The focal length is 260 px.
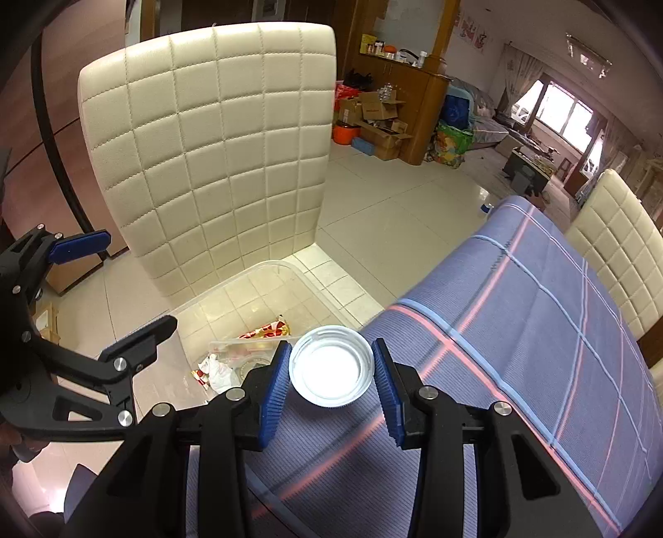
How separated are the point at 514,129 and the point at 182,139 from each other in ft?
19.217

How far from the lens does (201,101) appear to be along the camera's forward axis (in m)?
0.237

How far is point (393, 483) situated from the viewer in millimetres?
113

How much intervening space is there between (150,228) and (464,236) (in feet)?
5.498

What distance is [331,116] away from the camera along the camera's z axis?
1.208 ft

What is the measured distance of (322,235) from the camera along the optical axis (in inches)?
51.66

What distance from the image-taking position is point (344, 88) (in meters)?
1.668

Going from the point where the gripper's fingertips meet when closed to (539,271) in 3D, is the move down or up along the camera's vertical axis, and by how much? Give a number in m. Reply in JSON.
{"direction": "up", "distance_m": 0.050}

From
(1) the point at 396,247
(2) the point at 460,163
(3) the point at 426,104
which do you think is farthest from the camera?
(2) the point at 460,163

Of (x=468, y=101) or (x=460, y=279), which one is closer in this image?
(x=460, y=279)

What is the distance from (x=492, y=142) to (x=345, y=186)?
298.3 centimetres

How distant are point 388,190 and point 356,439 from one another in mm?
1720

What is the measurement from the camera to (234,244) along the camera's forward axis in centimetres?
45.7

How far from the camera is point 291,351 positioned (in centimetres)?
12.1

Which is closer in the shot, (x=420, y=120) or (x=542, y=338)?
(x=542, y=338)

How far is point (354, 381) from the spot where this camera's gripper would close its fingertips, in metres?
0.021

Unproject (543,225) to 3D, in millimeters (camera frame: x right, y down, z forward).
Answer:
(374, -99, 326)

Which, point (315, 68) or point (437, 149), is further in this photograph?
point (437, 149)

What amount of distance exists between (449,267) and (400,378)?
175 millimetres

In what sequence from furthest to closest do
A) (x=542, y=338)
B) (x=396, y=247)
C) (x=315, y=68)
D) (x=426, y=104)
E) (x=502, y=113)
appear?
1. (x=502, y=113)
2. (x=426, y=104)
3. (x=396, y=247)
4. (x=315, y=68)
5. (x=542, y=338)

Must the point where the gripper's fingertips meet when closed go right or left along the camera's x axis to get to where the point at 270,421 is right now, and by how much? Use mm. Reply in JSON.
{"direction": "left", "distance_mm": 22}

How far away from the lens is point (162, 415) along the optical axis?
0.061m

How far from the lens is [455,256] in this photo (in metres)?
0.247

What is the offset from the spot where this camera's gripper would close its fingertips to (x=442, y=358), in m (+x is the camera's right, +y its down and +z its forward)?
(0.079, 0.019, 0.037)

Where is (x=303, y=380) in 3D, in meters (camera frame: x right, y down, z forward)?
(-0.013, 0.047, 0.114)

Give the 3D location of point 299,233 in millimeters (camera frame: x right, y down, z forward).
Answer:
(-70, -106, 552)

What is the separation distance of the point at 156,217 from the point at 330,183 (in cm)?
144.6
